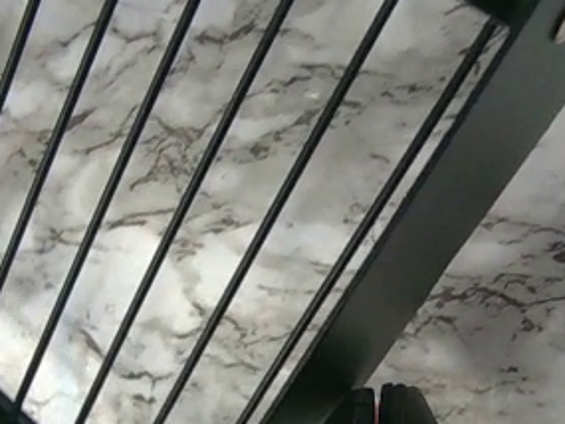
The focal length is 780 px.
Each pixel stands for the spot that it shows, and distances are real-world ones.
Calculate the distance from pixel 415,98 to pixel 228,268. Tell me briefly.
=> About 6.3 cm, straight-line.
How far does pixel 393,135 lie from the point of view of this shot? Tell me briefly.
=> Close to 16.8 cm.
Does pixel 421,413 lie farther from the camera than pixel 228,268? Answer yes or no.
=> no
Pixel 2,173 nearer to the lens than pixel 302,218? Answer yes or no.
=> no
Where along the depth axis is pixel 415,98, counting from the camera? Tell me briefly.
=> Roughly 16.5 cm.
